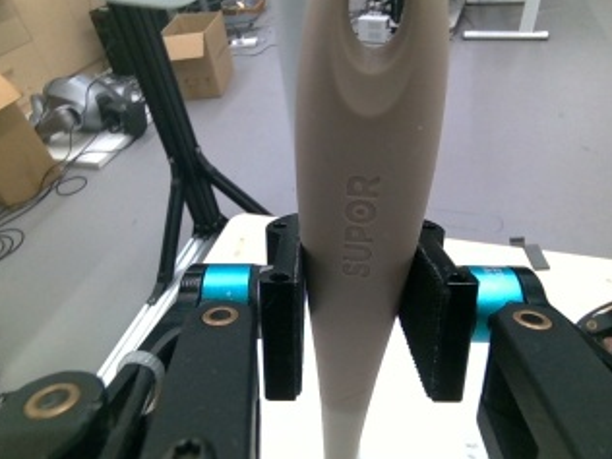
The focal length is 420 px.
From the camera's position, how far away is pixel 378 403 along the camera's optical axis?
417mm

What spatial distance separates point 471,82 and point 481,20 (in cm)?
94.8

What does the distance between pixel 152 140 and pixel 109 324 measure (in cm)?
113.7

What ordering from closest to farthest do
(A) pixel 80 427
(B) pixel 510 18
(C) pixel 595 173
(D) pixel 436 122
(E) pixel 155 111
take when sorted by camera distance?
(A) pixel 80 427 < (D) pixel 436 122 < (E) pixel 155 111 < (C) pixel 595 173 < (B) pixel 510 18

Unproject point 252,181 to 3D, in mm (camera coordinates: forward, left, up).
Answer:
(1824, 230, 210)

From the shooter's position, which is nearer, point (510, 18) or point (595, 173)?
point (595, 173)

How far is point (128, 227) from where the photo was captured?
168.8cm

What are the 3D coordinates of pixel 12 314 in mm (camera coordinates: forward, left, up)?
(1420, 991, -288)

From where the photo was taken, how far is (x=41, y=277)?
153.7 cm

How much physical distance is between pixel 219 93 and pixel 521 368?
2.577 metres

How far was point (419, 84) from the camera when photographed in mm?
69

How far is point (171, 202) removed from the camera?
1.396 meters

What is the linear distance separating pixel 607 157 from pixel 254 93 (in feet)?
5.798

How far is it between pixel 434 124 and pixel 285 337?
0.161 ft

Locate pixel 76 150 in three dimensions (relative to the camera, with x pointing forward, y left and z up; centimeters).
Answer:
(209.9, 114.5, 39.7)

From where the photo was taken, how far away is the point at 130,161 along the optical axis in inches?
80.64

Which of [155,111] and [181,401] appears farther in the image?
[155,111]

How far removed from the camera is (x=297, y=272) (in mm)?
86

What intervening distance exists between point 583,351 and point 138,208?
1868mm

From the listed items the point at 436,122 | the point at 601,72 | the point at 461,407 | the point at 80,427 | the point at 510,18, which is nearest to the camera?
the point at 80,427

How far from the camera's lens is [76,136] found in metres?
2.178

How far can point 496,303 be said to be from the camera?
82 mm
